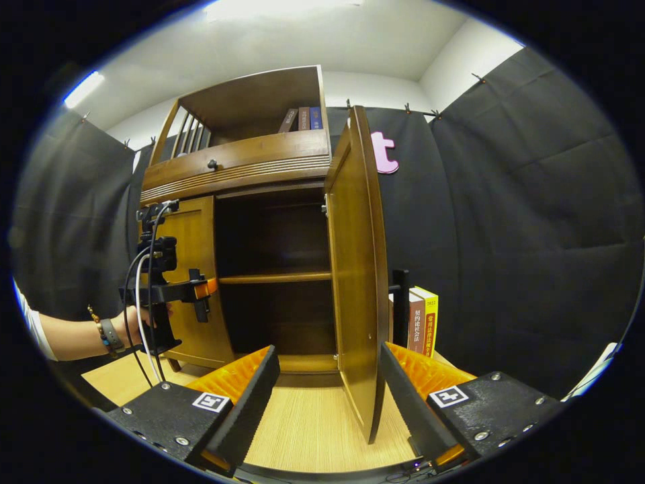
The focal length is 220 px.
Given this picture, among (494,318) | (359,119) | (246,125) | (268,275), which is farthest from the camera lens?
(246,125)

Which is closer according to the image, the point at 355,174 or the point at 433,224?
the point at 355,174

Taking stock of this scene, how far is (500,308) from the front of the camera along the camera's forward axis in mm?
694

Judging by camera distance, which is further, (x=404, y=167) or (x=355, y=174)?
(x=404, y=167)

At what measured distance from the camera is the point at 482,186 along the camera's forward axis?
0.790m

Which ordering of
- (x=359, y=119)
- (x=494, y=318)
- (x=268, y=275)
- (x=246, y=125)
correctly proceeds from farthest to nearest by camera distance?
(x=246, y=125)
(x=494, y=318)
(x=268, y=275)
(x=359, y=119)

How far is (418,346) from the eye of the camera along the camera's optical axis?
51.9cm

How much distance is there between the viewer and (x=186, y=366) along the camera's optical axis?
57.4 cm

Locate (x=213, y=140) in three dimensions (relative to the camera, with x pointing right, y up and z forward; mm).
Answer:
(-586, 619, 926)

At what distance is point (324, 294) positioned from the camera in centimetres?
82.9

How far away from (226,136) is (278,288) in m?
0.909

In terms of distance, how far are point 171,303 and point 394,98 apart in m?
1.829

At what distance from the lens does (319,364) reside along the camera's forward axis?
0.525 metres

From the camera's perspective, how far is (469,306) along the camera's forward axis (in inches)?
34.91

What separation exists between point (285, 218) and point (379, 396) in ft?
2.454

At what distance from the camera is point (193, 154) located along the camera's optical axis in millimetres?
507

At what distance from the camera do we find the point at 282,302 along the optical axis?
83.1 centimetres

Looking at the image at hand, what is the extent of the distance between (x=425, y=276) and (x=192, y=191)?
108.5 cm

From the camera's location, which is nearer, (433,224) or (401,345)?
(401,345)

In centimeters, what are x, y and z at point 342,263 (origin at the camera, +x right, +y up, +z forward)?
(3.4, -3.9, 34.9)

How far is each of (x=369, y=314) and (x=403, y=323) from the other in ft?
0.144

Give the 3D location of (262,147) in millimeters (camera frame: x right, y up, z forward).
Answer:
(-158, 282, 499)

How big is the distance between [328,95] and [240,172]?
3.922 feet
